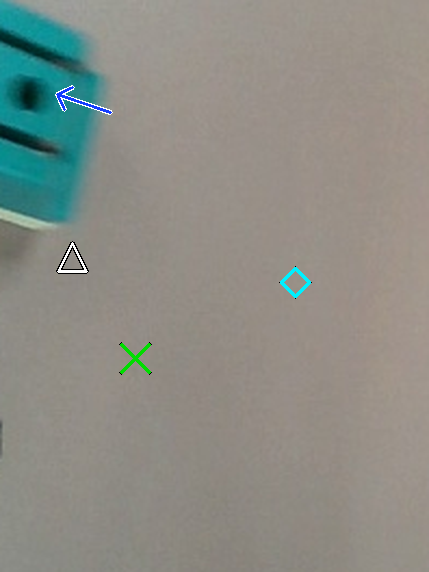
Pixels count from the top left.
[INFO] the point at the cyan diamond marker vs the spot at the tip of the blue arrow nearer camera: spot at the tip of the blue arrow
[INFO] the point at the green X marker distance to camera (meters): 0.27
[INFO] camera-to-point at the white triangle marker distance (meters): 0.26
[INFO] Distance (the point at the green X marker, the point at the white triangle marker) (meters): 0.04
